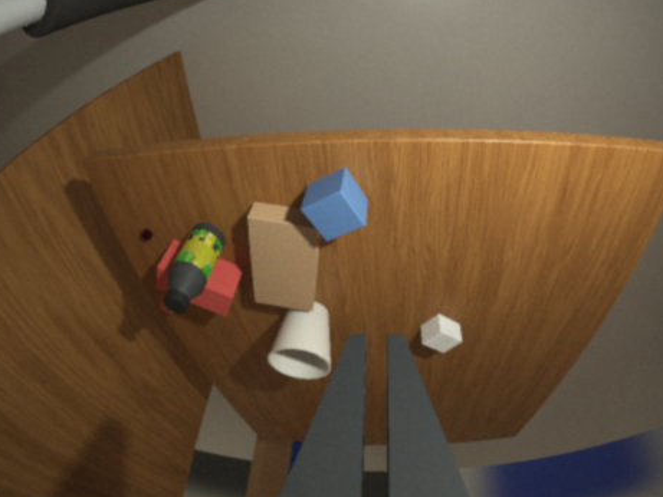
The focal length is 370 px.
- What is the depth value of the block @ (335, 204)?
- 370 mm
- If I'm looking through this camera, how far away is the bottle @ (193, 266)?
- 423 mm
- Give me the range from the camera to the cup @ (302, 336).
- 500 mm
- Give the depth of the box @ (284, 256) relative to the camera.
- 456 mm
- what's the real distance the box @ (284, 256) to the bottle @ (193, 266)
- 113 mm
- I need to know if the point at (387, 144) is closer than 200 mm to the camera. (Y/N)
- N
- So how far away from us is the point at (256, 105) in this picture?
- 1094 mm
